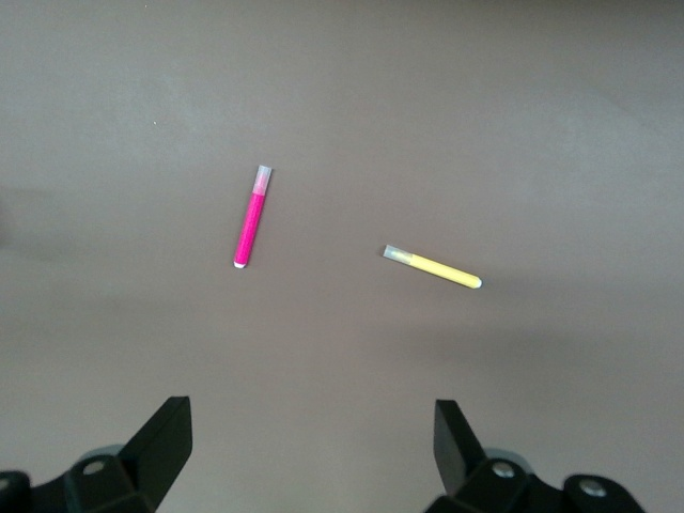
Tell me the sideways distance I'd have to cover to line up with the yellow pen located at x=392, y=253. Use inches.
3.0 in to the right
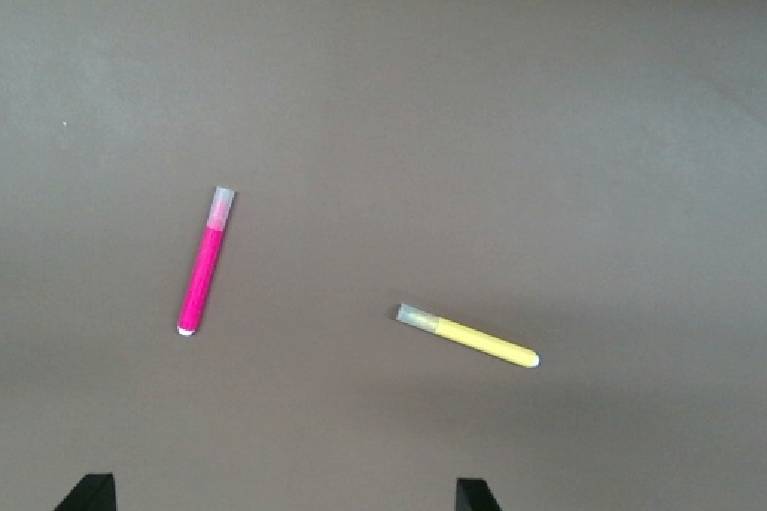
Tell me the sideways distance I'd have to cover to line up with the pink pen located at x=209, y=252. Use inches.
3.5 in to the left
